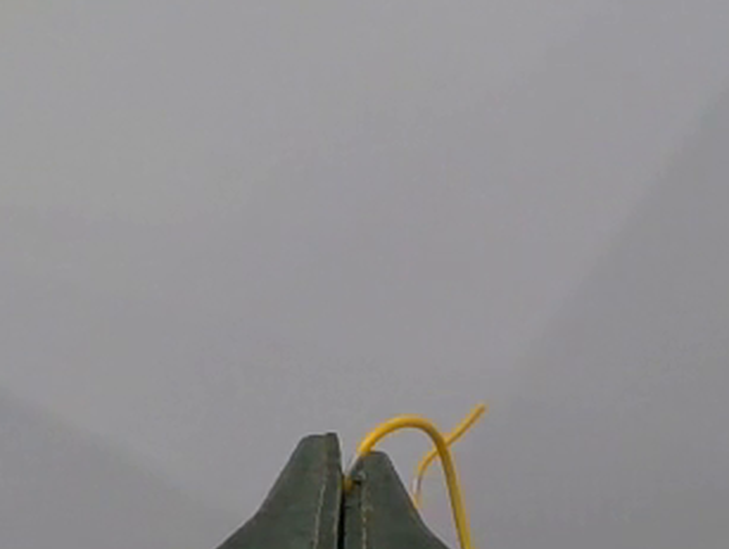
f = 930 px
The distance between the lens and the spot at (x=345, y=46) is 697mm.
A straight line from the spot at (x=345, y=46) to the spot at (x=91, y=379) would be 350mm long.
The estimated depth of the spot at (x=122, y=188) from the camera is 755mm.
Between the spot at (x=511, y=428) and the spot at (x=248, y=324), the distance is 226mm.
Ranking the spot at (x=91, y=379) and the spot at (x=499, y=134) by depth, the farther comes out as the spot at (x=91, y=379).
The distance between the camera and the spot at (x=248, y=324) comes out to 753mm.
